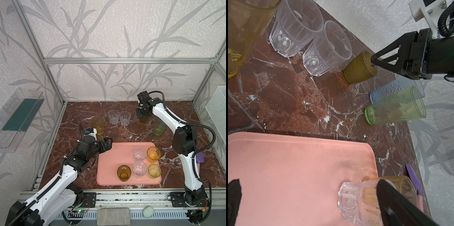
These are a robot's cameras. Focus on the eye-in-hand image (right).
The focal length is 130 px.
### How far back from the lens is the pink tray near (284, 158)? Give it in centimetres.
21.6

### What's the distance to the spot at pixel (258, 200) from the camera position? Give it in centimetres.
16.9

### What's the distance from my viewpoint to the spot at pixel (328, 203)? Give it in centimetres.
26.3

